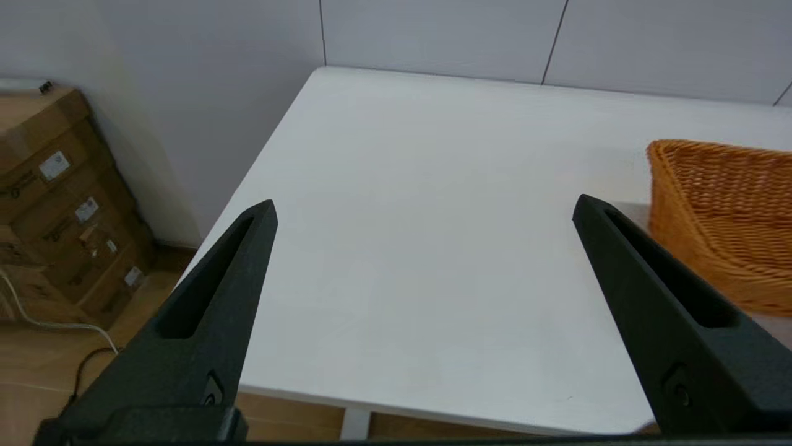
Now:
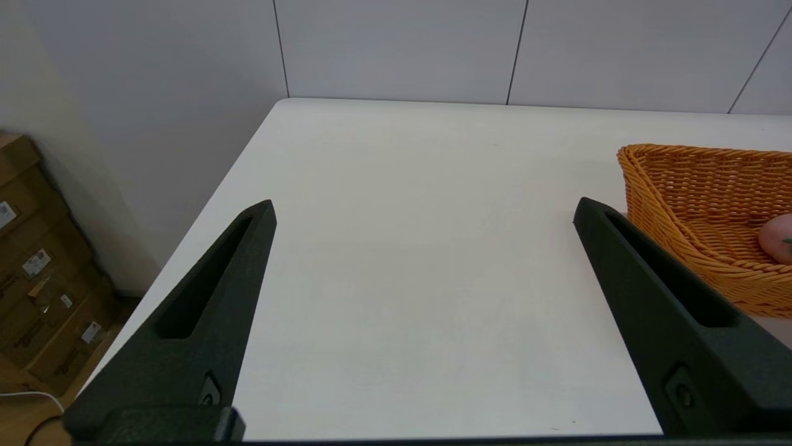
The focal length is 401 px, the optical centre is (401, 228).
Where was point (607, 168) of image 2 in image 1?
[638, 159]
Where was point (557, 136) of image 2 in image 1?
[590, 121]
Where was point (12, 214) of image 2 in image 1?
[66, 163]
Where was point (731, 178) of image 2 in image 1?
[762, 179]
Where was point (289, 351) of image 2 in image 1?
[322, 313]
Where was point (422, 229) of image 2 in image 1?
[449, 208]
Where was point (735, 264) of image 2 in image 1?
[746, 267]
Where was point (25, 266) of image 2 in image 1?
[77, 212]
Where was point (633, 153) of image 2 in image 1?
[663, 149]
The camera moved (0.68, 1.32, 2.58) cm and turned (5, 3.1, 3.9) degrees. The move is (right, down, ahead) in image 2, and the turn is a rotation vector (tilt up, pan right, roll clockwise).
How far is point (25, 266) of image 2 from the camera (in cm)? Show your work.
In image 1: (77, 212)
Lens distortion: small
Without the rotation = (77, 212) rotated by (-5, -3.1, -3.9) degrees = (39, 271)
Shift in x = 39 - 25 = 14 px
Pixels from centre = 39 - 401 = -362 px
Depth = (focal length * move right - pixels from centre * move ahead) / shift = (401 * 0.68 - (-362) * 2.58) / 14 = (272.68 - (-933.96)) / 14 = 1206.64 / 14 = 86.2 cm
